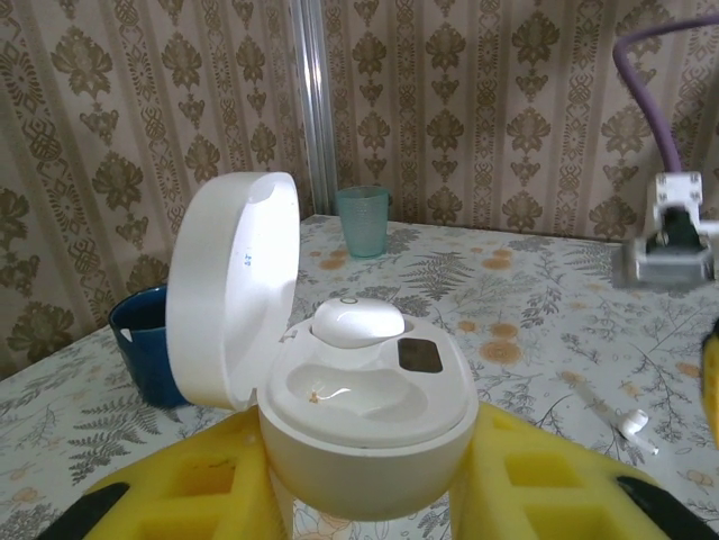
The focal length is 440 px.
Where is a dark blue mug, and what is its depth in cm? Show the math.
Position in the image: (138, 315)
Opposite edges: (135, 294), (156, 407)
Size in the image = √((156 - 135)² + (407 - 294)²) = 115 px
Physical size ≈ 10.5 cm
Distance from the camera = focal length · physical size / size in the image = 440 · 10.5 / 115 = 40.2 cm
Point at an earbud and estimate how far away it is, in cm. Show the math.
Position in the image: (348, 323)
Opposite edges: (312, 323), (403, 323)
Size in the image = 403 - 312 = 91 px
Physical size ≈ 2.0 cm
Distance from the camera = focal length · physical size / size in the image = 440 · 2.0 / 91 = 9.7 cm
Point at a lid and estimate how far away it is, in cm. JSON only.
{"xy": [208, 317], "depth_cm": 6.4}
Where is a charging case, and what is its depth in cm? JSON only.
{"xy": [367, 426], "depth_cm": 6.4}
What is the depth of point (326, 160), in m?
0.89
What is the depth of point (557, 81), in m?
0.66
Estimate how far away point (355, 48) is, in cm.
79.1
